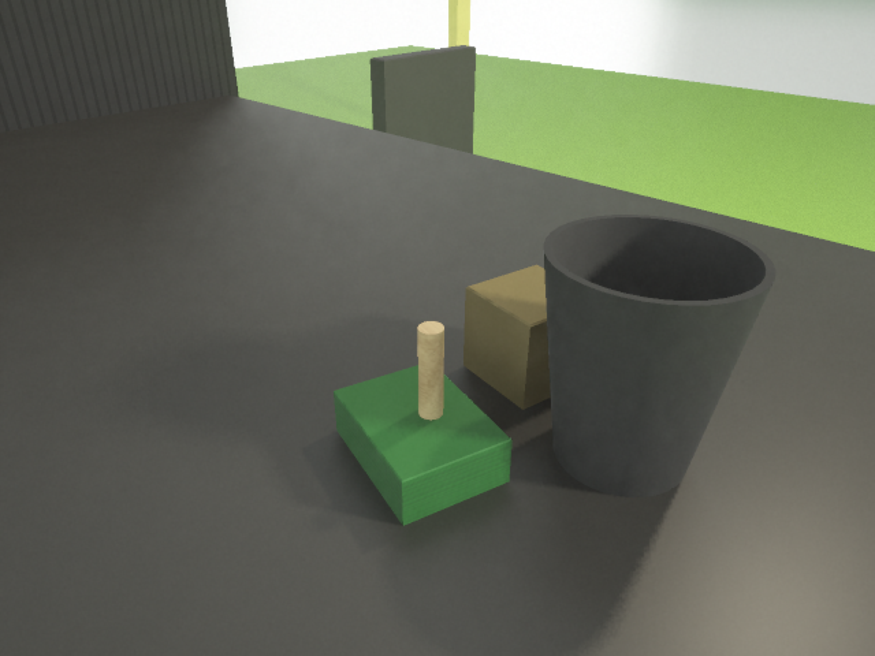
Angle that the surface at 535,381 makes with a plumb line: 0 degrees
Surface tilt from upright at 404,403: 90 degrees
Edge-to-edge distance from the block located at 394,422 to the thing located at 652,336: 0.021 metres
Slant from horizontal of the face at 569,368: 82 degrees
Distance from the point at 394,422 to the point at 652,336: 0.102 metres
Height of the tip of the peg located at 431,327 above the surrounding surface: 0.038 metres
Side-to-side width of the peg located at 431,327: 0.010 metres
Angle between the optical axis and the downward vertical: 60 degrees
